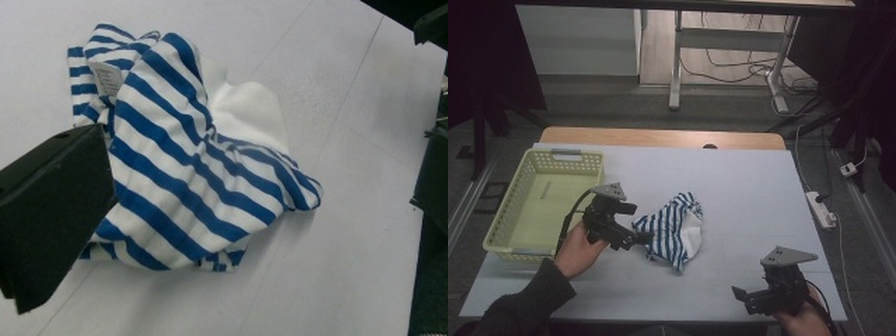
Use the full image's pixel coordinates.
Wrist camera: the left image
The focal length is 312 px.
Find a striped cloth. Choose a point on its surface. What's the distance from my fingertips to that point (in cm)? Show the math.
Where the fingertips would meet: pixel (257, 151), depth ≈ 10.8 cm
Striped cloth: pixel (183, 156), depth ≈ 17.3 cm
Ahead = object depth − fingertip depth = 17.3 − 10.8 = 6.5 cm
Right of the fingertips ≈ -3.8 cm
Down from the fingertips ≈ 0.0 cm
Total distance = √(ahead² + right² + down²) = √(6.5² + (-3.8)² + 0.0²) = 7.5 cm
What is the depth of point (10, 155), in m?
0.196
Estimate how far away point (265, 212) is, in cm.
18.3
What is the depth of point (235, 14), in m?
0.338
